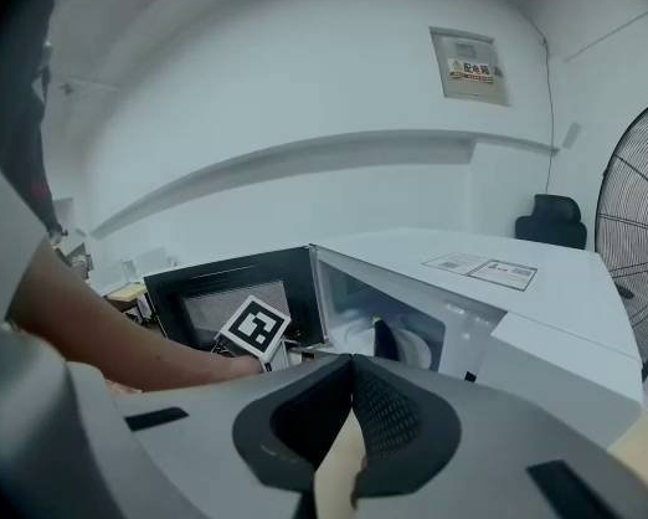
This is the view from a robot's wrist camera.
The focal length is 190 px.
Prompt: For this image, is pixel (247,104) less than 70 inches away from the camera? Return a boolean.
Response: True

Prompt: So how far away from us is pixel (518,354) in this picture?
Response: 2.0 inches.

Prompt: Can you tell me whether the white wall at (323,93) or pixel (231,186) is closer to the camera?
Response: The white wall at (323,93).

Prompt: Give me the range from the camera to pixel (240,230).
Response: 54.9 inches.

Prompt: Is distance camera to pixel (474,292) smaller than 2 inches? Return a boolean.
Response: False

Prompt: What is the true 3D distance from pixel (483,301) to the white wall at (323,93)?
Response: 49.3 inches.

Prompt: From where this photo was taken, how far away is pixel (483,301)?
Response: 3.5 inches.

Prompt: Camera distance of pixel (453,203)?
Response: 38.8 inches.

